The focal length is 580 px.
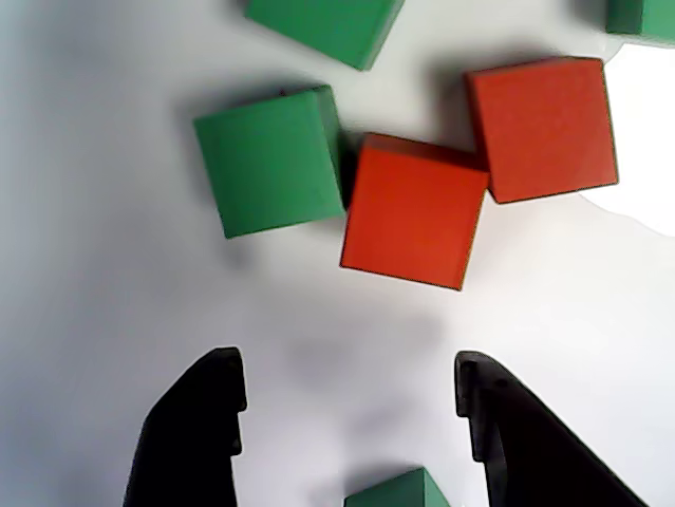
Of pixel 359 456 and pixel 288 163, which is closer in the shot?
pixel 288 163

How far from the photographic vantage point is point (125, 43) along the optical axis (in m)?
0.103

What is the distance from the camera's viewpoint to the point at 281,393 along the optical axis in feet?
0.406

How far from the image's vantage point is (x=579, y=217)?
105 millimetres

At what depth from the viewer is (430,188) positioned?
90 millimetres

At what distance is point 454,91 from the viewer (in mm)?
99

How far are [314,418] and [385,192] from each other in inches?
2.31

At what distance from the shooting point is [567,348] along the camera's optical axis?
0.114m

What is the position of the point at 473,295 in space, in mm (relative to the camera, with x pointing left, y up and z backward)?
(-27, -8, -113)

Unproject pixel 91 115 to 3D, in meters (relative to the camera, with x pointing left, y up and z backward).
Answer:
(0.053, 0.029, -0.108)

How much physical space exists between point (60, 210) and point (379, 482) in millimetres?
97

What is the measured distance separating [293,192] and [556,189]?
4.2cm

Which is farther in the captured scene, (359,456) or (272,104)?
(359,456)

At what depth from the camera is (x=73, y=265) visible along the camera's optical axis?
120 millimetres

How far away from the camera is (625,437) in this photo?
0.392 feet

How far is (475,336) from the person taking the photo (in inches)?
4.54

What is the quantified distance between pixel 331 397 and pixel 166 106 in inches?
2.76

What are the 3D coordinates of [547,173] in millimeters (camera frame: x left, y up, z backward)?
(-33, 13, -86)

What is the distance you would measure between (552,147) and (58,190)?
0.331ft

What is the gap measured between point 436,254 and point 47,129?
8.7cm
